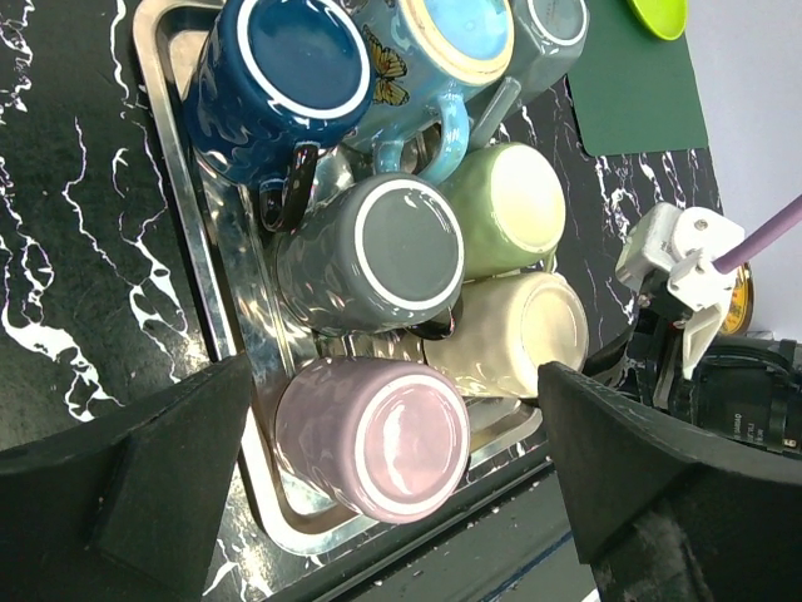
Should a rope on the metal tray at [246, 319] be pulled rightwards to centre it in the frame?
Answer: Yes.
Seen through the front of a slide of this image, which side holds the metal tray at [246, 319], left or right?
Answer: Left.
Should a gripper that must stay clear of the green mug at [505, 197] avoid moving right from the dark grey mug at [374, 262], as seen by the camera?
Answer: Yes.
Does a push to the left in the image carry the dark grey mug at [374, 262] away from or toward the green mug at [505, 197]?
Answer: Away from.
